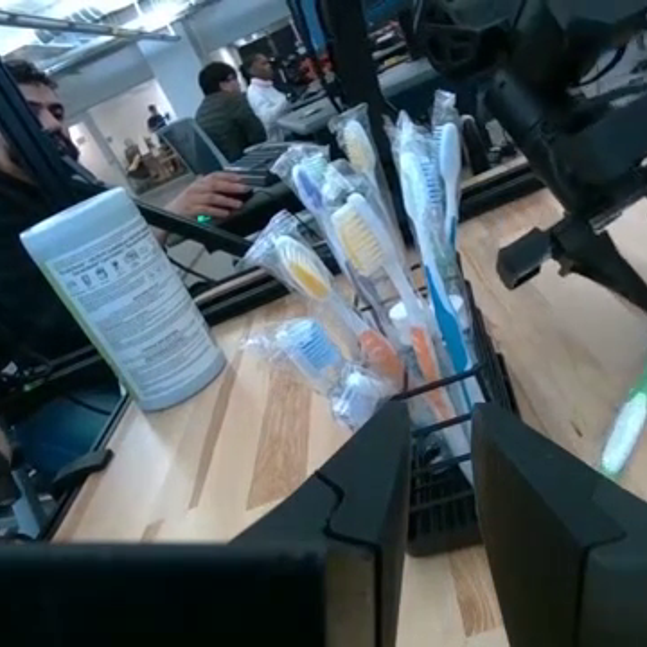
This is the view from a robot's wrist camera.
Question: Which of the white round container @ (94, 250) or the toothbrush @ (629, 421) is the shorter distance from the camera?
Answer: Looks like the toothbrush.

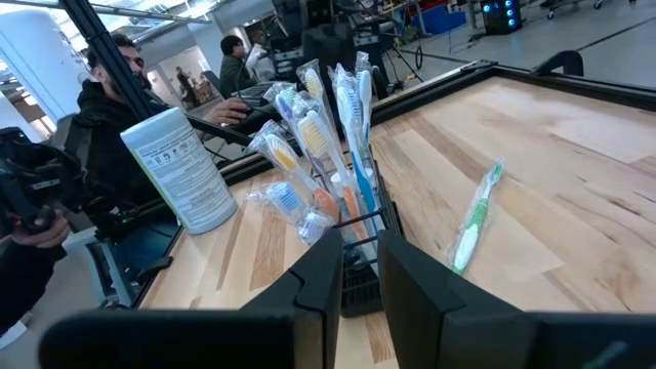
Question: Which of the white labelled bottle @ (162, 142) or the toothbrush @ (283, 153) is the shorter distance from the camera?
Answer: Looks like the toothbrush.

